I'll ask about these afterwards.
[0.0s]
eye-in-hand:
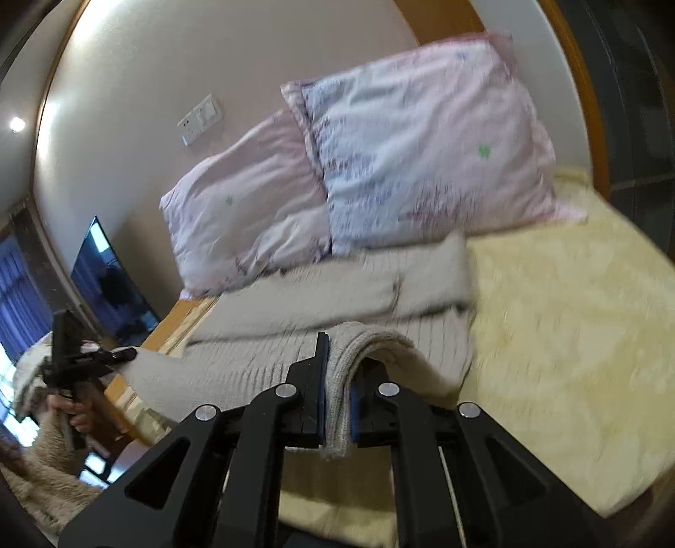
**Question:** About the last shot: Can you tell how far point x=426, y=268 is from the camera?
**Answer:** 0.347 m

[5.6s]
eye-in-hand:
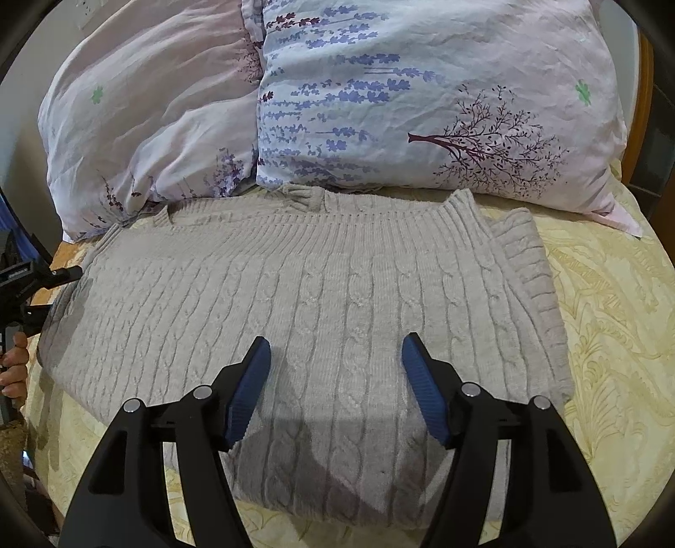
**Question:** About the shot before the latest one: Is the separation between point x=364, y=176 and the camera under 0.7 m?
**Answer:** yes

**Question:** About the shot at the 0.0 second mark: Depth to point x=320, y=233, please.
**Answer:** 0.524 m

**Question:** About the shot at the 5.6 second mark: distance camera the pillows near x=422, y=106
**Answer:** 0.158 m

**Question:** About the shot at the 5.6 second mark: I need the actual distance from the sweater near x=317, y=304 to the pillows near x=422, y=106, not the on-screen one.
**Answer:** 0.163 m

